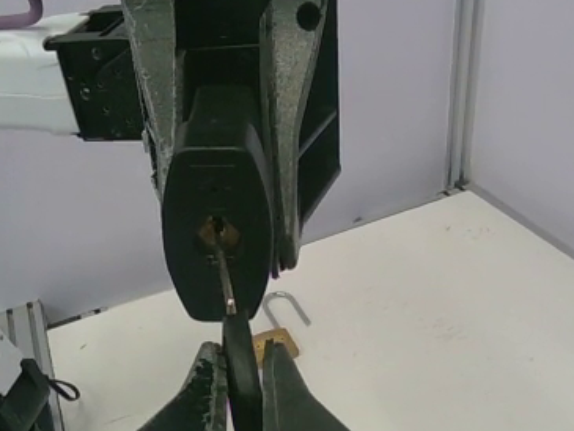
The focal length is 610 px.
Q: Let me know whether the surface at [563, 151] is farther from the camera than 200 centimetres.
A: no
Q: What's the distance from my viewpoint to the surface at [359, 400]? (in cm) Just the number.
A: 67.3
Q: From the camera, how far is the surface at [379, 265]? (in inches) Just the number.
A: 34.7
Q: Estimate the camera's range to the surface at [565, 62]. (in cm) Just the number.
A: 82.5
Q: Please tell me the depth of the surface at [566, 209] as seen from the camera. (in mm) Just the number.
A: 885
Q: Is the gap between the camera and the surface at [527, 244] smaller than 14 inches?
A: no
